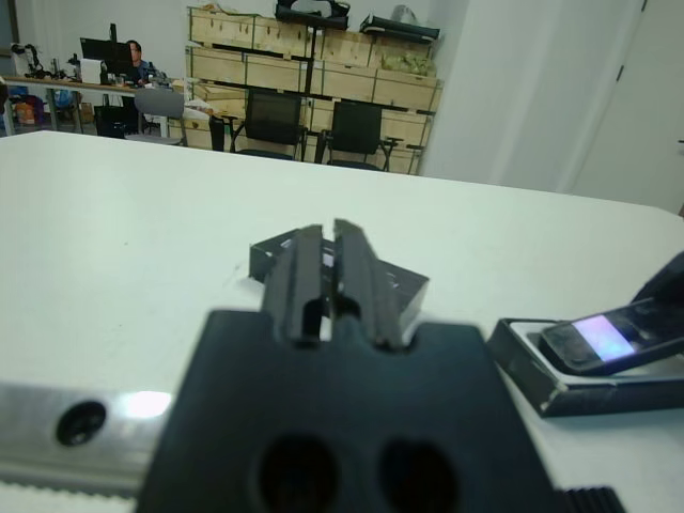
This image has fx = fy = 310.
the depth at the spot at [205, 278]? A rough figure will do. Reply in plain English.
Measured from the camera, the spot at [205, 278] is 21 cm away.

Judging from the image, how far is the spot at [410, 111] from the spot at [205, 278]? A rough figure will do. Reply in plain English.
Going straight from the spot at [410, 111] to the spot at [205, 278] covers 263 cm.

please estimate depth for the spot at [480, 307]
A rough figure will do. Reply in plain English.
Seen from the camera, the spot at [480, 307] lies at a depth of 23 cm.

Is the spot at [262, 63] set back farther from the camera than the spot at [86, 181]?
Yes.

